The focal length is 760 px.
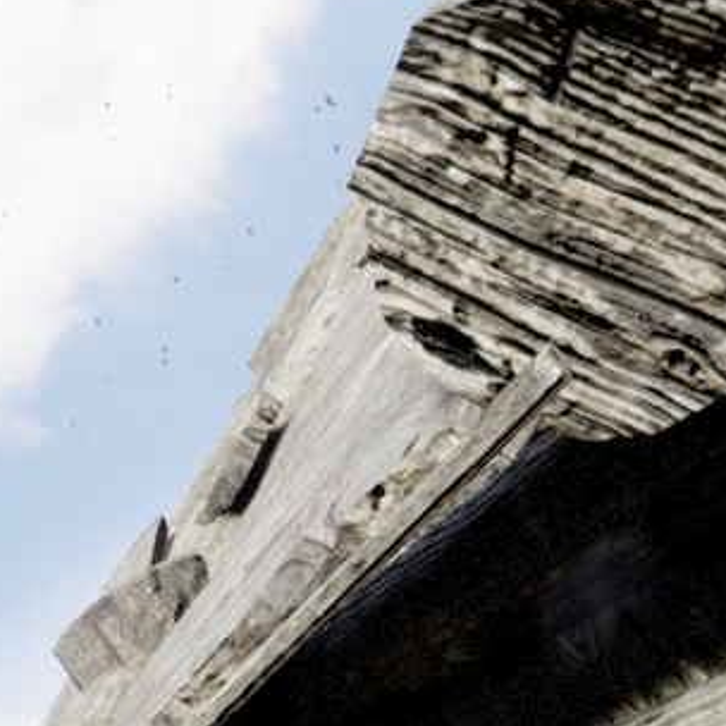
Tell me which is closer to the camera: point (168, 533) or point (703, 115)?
point (703, 115)

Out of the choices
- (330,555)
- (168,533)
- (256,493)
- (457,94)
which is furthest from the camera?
(168,533)

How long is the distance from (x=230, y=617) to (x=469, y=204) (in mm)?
957

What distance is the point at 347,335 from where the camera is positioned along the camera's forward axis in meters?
3.28

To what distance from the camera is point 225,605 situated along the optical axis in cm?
164

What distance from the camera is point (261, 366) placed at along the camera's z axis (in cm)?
837

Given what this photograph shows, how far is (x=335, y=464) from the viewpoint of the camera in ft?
5.04

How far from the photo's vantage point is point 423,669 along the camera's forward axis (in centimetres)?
192

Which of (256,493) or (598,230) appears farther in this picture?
(256,493)

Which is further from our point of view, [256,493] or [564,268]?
[256,493]

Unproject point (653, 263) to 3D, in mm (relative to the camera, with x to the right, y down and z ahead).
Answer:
(352, -118, 918)

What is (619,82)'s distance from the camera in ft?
2.82

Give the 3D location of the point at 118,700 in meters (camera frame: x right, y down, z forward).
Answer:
(-0.72, 1.01, 2.26)

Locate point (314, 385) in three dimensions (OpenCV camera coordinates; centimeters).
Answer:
(-19, 11, 331)

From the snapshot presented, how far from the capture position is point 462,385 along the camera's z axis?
3.50ft

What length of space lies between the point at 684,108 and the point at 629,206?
0.11 m

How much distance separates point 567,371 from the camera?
968mm

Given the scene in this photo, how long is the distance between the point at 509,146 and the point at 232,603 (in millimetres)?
1084

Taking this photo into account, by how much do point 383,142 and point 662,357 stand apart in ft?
1.42

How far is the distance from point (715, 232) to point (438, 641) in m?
1.32

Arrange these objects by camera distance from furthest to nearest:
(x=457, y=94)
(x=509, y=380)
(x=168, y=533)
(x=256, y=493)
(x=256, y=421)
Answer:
(x=168, y=533) → (x=256, y=421) → (x=256, y=493) → (x=509, y=380) → (x=457, y=94)

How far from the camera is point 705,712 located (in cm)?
150

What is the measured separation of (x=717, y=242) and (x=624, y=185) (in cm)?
13
